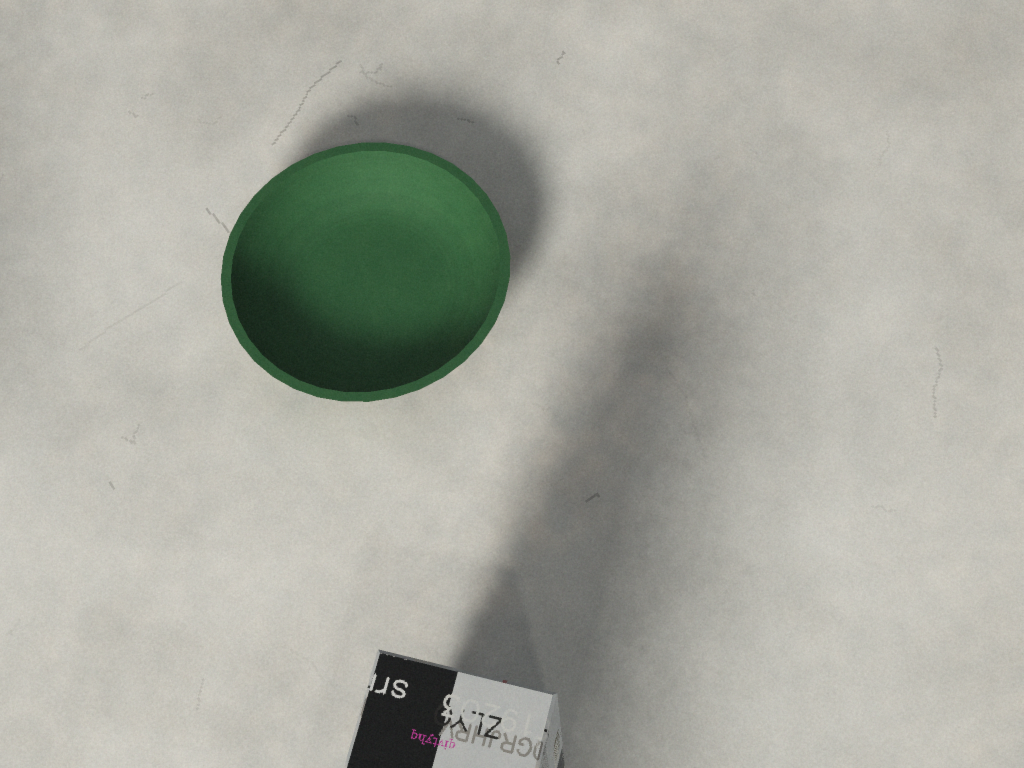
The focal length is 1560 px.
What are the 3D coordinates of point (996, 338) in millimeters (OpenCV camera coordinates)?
(144, -14, 463)

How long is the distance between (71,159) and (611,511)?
0.689 ft

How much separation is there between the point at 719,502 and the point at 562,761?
89 mm

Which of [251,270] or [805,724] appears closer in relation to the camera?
[805,724]

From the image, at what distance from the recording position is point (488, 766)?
12.88 inches

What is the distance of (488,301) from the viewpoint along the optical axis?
0.459 meters

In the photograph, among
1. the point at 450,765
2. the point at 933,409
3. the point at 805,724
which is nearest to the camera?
the point at 450,765

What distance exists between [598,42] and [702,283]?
9.4 cm

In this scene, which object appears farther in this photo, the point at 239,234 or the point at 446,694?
the point at 239,234

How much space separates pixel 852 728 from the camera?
42.1 centimetres

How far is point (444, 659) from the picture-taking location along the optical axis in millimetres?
433

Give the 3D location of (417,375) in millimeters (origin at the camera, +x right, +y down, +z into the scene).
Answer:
(-27, -2, 453)

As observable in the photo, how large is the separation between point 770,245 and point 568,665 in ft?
0.474

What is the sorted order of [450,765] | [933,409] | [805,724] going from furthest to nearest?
[933,409], [805,724], [450,765]

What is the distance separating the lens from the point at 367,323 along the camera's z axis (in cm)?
47.0

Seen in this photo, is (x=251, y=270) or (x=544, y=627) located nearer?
(x=544, y=627)

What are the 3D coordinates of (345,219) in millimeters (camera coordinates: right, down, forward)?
(-52, -51, 484)

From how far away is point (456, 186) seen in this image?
473 mm

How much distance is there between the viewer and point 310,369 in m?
0.459

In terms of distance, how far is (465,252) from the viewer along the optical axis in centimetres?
47.4

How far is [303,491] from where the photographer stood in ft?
1.492

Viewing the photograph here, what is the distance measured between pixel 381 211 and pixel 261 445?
0.083 m

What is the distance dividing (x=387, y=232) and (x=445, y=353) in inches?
1.92
